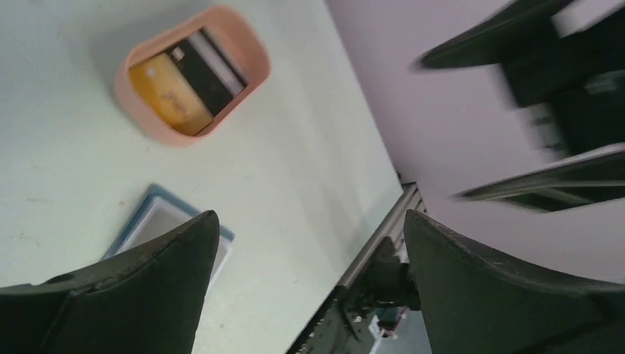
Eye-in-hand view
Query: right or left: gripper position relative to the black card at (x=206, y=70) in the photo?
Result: right
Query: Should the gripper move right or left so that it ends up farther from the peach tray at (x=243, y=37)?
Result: right
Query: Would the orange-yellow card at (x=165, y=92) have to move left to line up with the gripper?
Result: no
